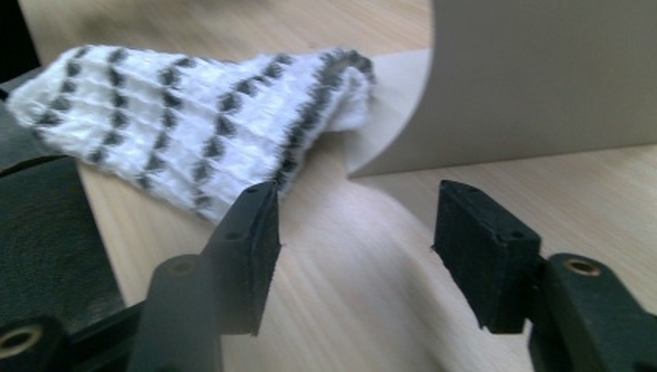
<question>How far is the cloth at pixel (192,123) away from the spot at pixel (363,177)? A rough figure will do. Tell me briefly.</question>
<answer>Straight-line distance, the cloth at pixel (192,123) to the spot at pixel (363,177): 8 cm.</answer>
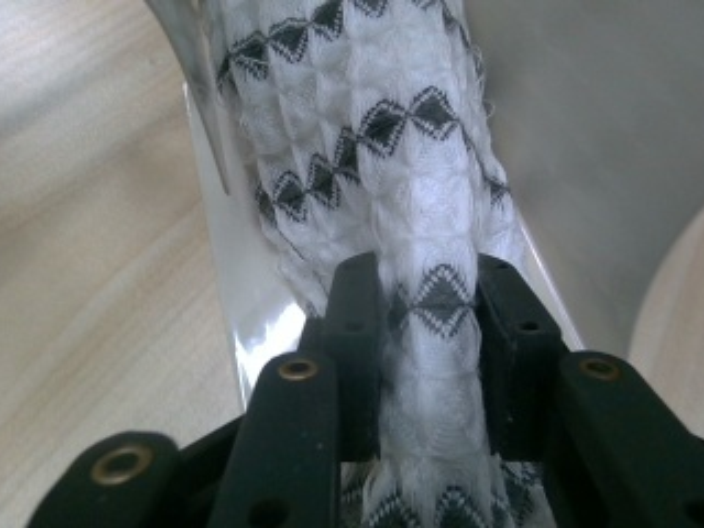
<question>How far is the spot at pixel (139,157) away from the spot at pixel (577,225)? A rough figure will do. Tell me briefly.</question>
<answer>Straight-line distance, the spot at pixel (139,157) to the spot at pixel (577,225): 12 cm.</answer>
